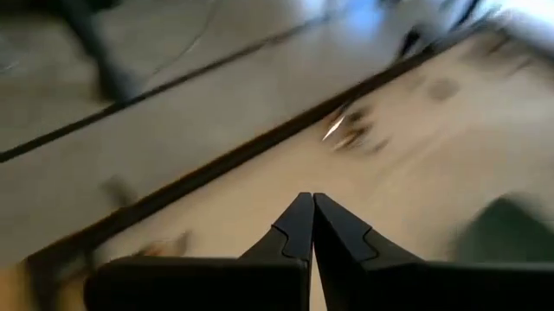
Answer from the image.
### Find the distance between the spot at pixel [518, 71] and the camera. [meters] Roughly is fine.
0.54 m.

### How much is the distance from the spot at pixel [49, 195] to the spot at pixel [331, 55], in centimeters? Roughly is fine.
177 cm.

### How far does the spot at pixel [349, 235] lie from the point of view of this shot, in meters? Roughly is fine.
0.07 m.

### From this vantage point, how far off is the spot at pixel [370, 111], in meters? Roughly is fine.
0.48 m.

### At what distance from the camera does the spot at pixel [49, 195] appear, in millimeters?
1318 mm.

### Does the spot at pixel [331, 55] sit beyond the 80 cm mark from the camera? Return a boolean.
True

